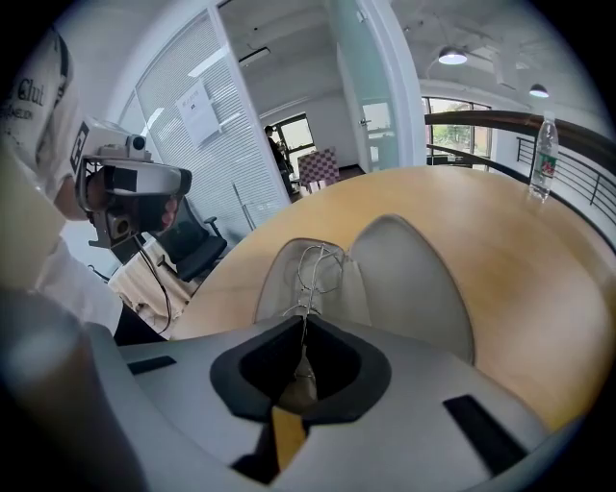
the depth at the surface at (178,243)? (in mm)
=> 1028 millimetres.
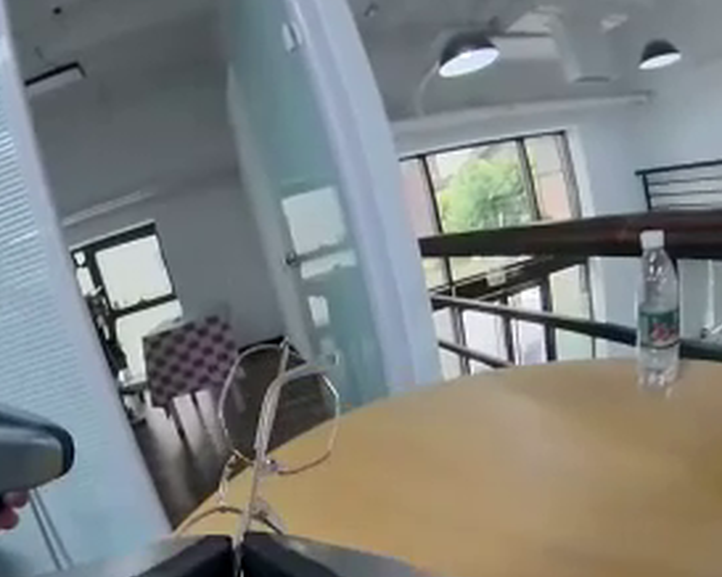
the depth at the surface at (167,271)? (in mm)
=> 2673 millimetres.
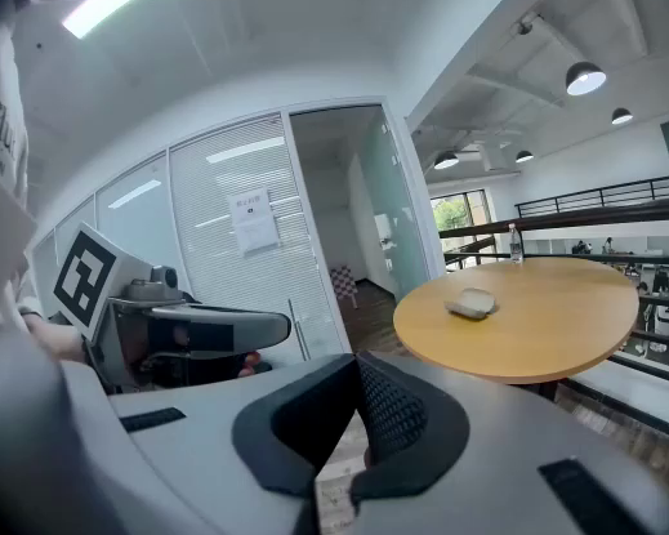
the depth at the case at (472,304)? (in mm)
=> 447 millimetres.
